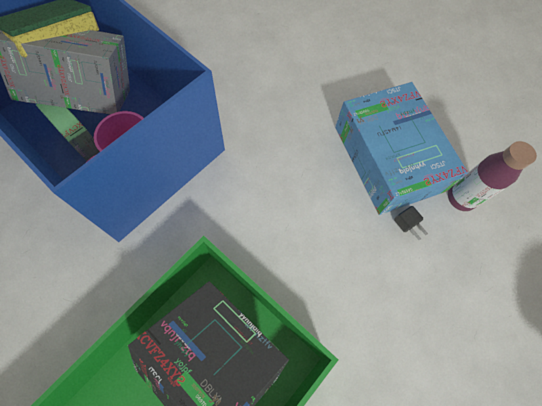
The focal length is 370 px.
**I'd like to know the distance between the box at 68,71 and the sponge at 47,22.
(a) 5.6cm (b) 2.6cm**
a

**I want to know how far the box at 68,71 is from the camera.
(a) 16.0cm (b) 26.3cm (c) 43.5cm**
c

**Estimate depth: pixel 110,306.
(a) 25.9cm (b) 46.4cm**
b

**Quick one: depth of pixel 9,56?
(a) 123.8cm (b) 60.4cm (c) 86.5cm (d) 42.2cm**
d

